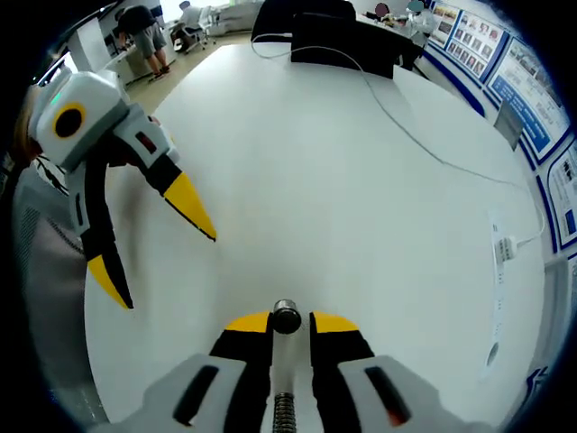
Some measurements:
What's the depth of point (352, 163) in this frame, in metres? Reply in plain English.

Measured from the camera, point (352, 163) is 0.187 m away.

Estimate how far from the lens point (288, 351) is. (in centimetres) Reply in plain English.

From the lens, point (288, 351) is about 12.5 cm away.

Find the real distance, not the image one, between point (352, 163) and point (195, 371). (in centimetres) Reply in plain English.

As the crow flies, point (352, 163) to point (195, 371) is 20.7 cm.

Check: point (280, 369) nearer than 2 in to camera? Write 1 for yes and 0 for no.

0

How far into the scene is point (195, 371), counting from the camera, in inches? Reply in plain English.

The camera sees point (195, 371) at a depth of 1.7 in.

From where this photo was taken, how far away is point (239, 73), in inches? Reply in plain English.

The distance between the lens and point (239, 73) is 10.0 in.

